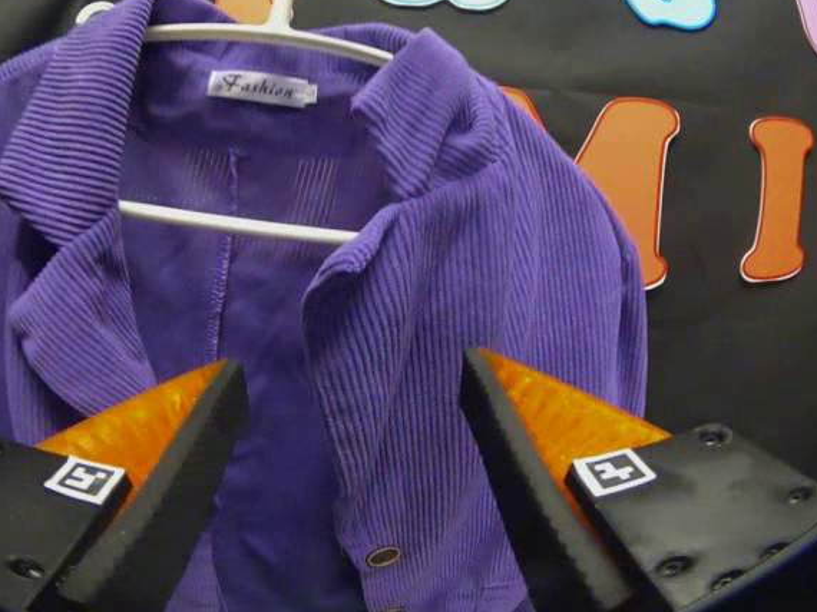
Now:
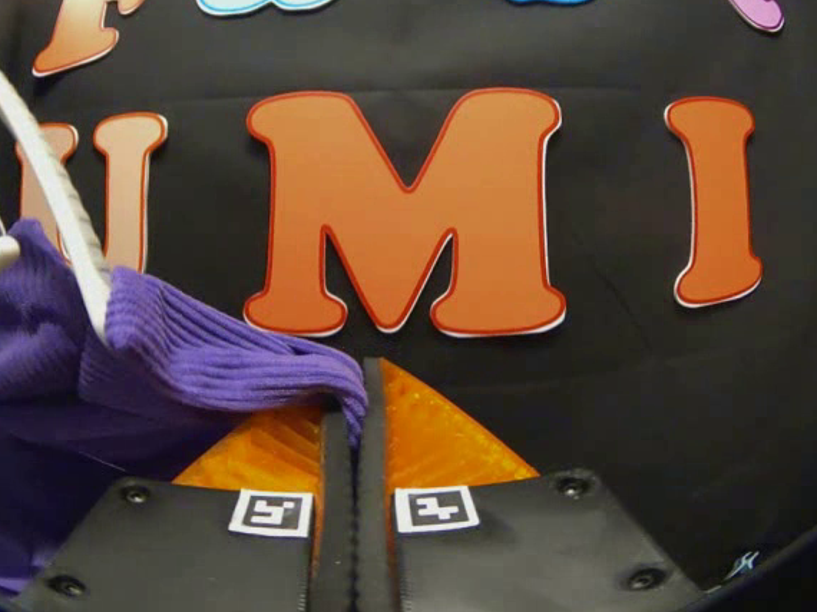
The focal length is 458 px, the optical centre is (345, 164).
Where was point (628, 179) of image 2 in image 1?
[719, 178]
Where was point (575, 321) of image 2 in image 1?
[670, 284]
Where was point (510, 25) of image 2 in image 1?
[644, 43]
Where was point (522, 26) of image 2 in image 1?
[653, 45]
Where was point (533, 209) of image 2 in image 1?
[654, 195]
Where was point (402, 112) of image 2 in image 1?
[563, 109]
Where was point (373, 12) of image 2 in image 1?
[535, 19]
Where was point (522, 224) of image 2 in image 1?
[645, 205]
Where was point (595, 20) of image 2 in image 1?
[707, 46]
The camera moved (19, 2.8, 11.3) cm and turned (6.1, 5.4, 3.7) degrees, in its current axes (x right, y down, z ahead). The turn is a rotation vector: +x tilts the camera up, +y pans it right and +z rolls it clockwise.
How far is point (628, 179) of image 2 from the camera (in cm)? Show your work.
Same point in image 1: (719, 178)
Lens distortion: too large to triangulate
Depth: about 47.9 cm
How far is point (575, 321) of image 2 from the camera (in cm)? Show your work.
Same point in image 1: (670, 284)
Lens distortion: too large to triangulate
Depth: about 45.3 cm
